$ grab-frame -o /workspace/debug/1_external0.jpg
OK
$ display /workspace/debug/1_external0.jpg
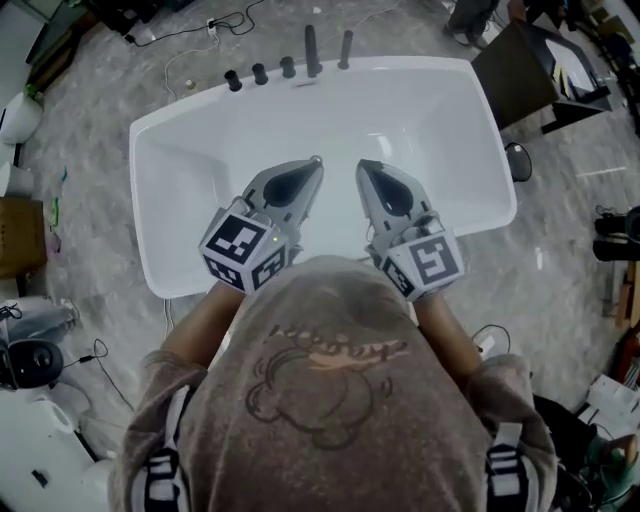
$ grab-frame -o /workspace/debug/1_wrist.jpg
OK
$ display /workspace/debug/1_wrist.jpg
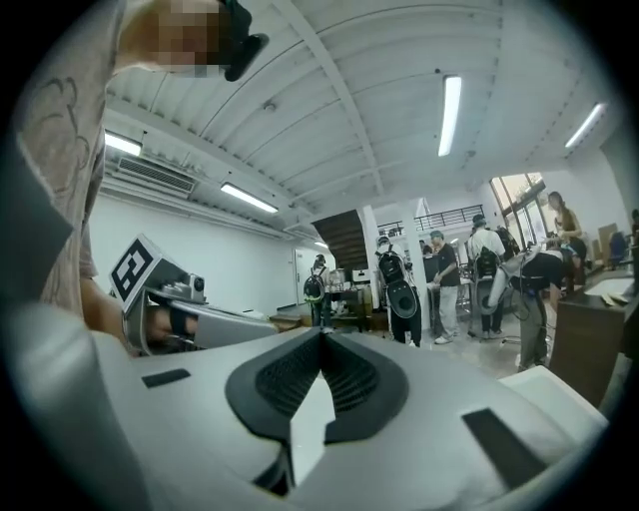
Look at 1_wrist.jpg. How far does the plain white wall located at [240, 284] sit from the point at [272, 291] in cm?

106

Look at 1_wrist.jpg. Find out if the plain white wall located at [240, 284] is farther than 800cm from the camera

no

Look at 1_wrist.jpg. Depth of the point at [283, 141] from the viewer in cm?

167

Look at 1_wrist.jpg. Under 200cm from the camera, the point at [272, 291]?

no

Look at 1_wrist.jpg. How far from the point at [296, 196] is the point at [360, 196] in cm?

137

